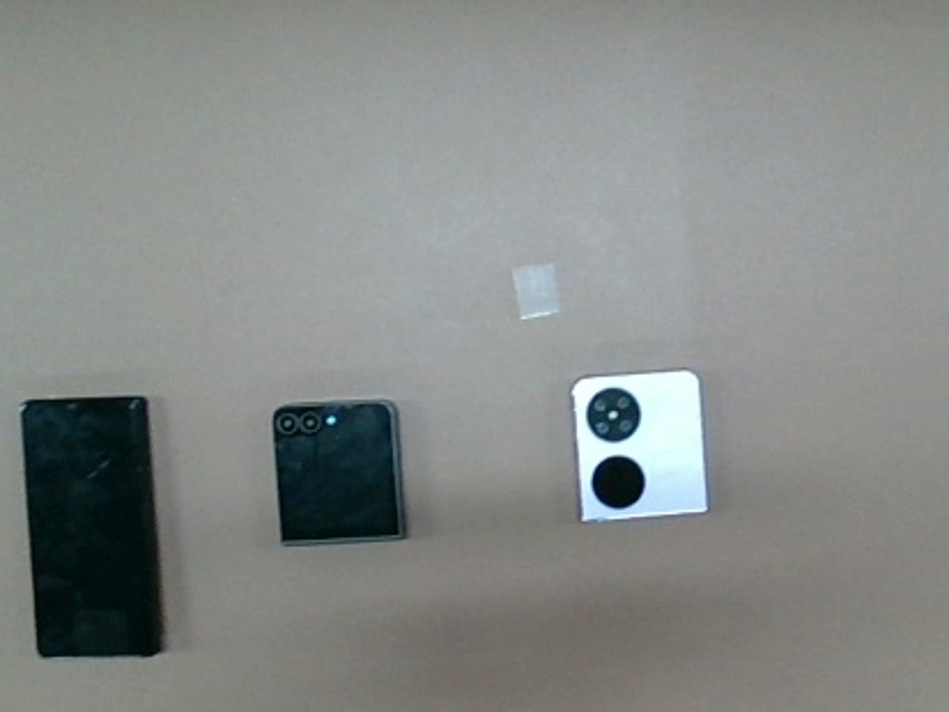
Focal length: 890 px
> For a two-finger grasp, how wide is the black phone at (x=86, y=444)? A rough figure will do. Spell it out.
Seven centimetres.
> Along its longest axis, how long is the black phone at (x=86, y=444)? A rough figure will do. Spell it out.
Sixteen centimetres.
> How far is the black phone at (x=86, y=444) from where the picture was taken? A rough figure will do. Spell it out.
Fifty-two centimetres.
